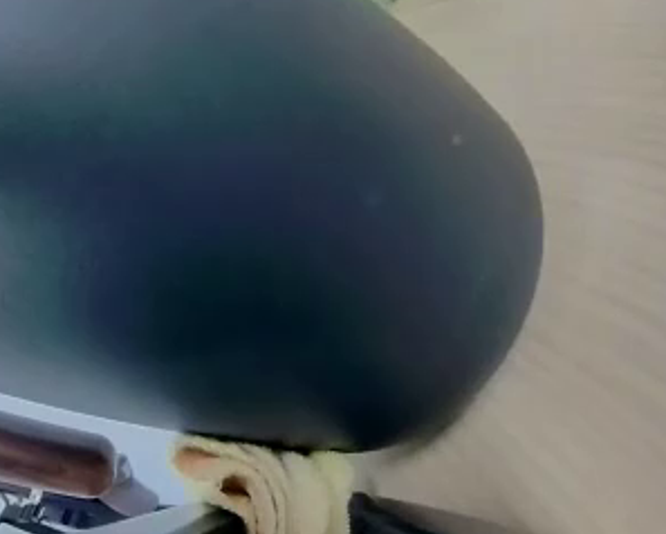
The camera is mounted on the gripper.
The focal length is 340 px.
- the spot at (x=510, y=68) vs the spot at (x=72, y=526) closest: The spot at (x=510, y=68)
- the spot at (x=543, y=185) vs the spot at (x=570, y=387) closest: The spot at (x=570, y=387)
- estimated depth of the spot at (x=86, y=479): 3.4 inches
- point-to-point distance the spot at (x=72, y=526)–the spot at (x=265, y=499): 27.4 inches
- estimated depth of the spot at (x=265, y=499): 3.3 inches
